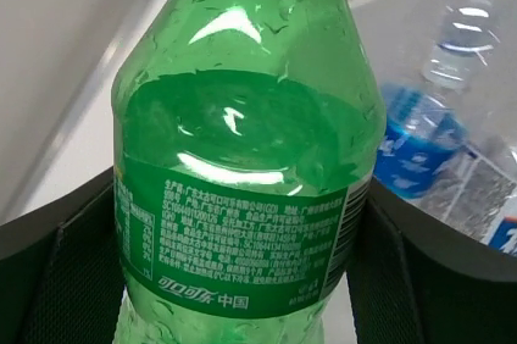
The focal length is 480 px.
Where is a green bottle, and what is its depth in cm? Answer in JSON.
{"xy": [250, 111], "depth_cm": 8.6}
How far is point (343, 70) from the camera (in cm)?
9.2
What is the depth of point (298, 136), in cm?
8.7
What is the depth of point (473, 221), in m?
0.247
